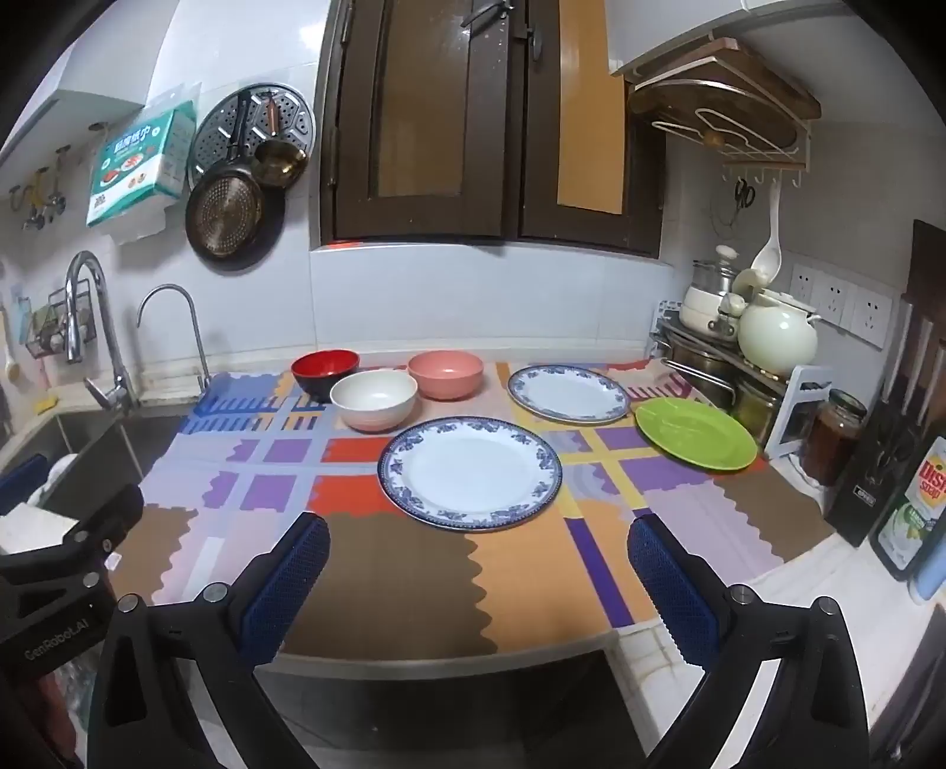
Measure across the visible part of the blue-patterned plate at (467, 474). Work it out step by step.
Actual size ≈ 21.6 cm
Edge pixels: (378, 469), (561, 477)
Size in pixels = √((561 − 378)² + (477 − 469)²) = 183 px
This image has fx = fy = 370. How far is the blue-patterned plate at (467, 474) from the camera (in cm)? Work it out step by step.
Distance from the camera = focal length × actual size ÷ size in pixels = 370 × 21.6 ÷ 183 = 43.7 cm
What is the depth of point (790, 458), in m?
0.46
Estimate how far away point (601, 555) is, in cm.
32.5
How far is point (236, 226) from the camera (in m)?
0.49
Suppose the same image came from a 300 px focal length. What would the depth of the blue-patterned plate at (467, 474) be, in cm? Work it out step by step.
Distance from the camera = focal length × actual size ÷ size in pixels = 300 × 21.6 ÷ 183 = 35.4 cm
